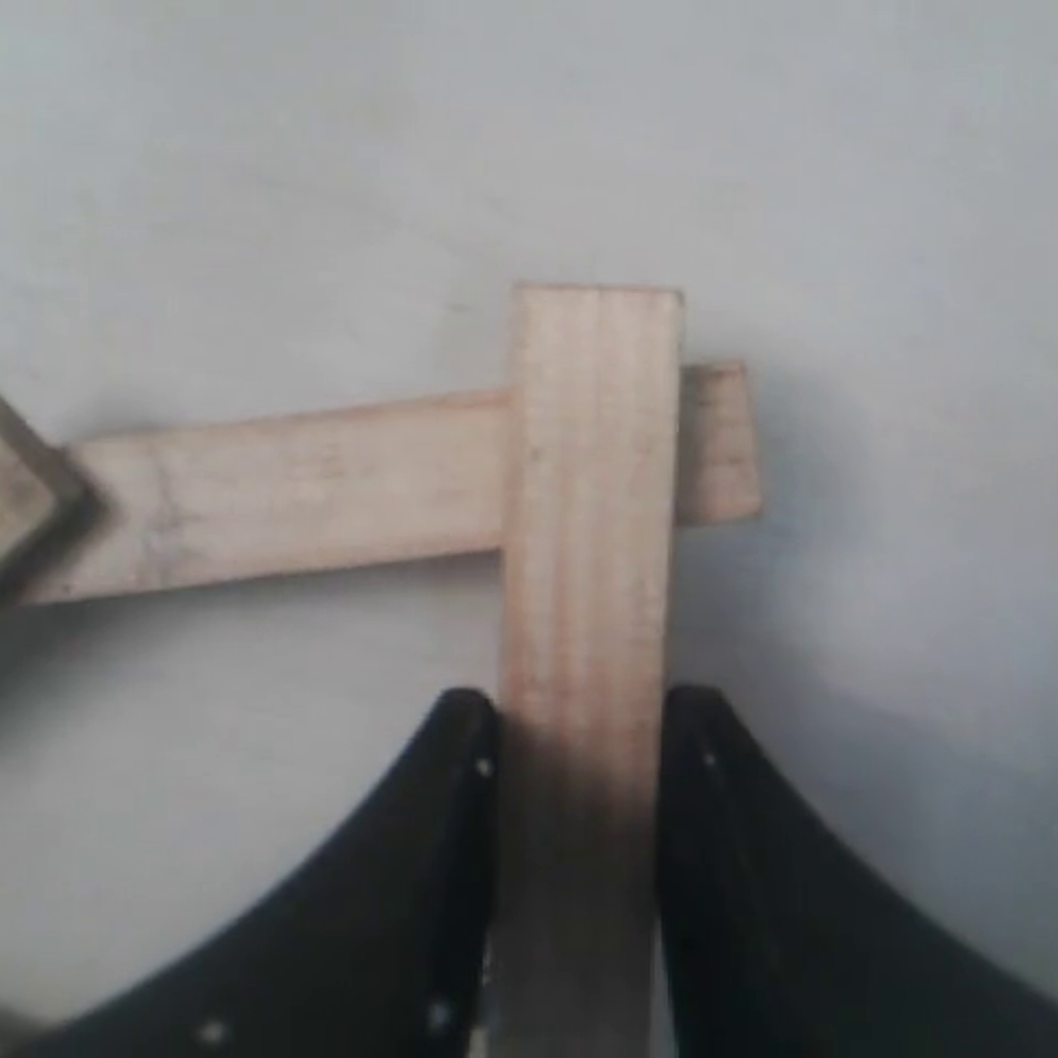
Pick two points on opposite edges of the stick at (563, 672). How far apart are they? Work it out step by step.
Real size ~ 1.5 cm
Endpoints: (504, 670), (662, 677)
Apparent size = sqrt((662 - 504)**2 + (677 - 670)**2) = 158 px
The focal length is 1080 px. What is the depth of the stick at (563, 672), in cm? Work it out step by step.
Depth = focal length * real size / apparent size = 1080 * 1.5 / 158 = 10.3 cm
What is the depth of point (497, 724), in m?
0.104
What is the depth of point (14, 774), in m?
0.141
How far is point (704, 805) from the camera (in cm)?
8.7
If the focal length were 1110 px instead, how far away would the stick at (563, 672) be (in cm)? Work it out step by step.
Depth = focal length * real size / apparent size = 1110 * 1.5 / 158 = 10.5 cm
